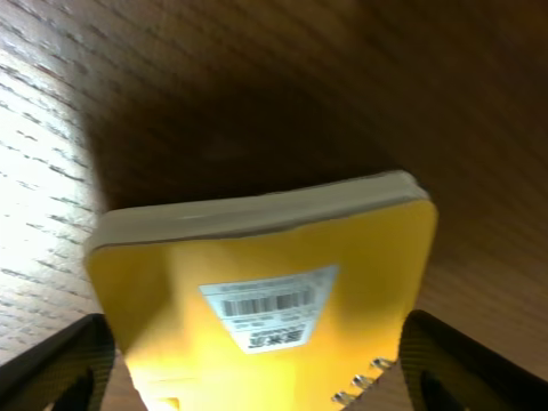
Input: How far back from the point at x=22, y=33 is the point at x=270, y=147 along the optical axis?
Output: 0.021 meters.
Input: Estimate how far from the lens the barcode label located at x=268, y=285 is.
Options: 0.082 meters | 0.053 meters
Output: 0.082 meters
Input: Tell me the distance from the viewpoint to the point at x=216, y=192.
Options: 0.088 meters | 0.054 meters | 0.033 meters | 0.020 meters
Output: 0.088 meters
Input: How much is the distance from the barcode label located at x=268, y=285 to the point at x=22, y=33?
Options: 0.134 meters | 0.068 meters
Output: 0.068 meters
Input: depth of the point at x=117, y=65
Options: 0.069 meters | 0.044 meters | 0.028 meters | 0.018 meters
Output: 0.069 meters
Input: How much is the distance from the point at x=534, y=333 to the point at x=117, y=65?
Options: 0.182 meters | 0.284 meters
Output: 0.182 meters
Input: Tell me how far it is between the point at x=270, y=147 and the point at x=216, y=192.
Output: 0.017 meters.
